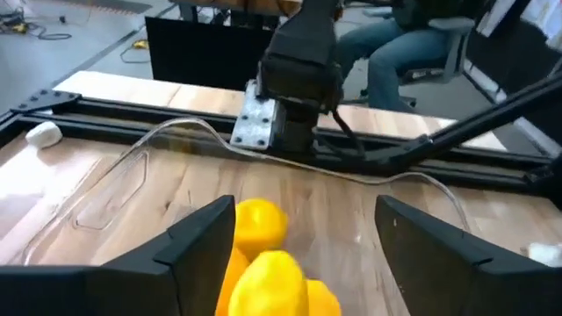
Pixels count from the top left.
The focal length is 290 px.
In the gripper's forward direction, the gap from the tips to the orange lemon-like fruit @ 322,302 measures 6.2 cm.
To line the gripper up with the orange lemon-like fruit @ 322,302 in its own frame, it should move 1.9 cm to the right and 11.2 cm down.
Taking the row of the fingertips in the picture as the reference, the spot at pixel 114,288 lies below it.
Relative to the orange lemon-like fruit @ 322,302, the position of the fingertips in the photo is higher.
